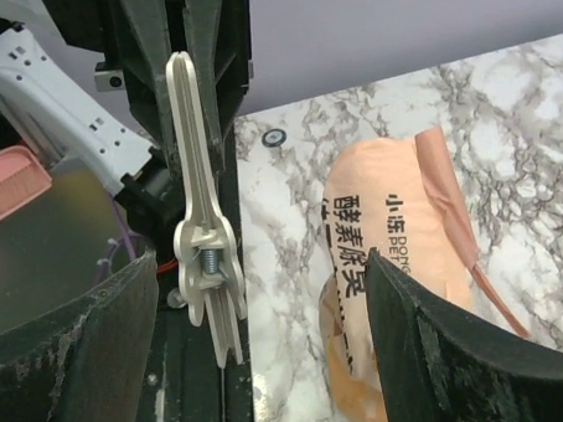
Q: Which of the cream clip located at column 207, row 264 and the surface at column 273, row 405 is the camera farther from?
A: The farther one is the surface at column 273, row 405.
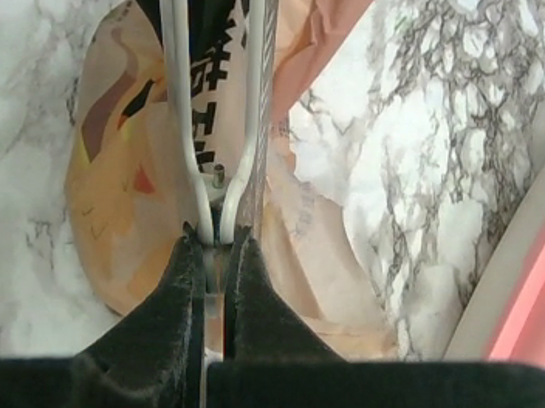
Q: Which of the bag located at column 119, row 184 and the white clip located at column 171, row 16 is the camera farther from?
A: The farther one is the bag.
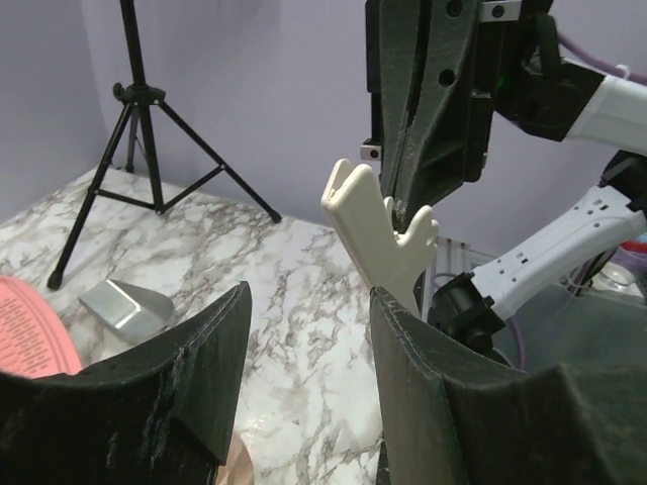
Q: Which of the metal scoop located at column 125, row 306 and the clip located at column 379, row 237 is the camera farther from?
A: The farther one is the metal scoop.
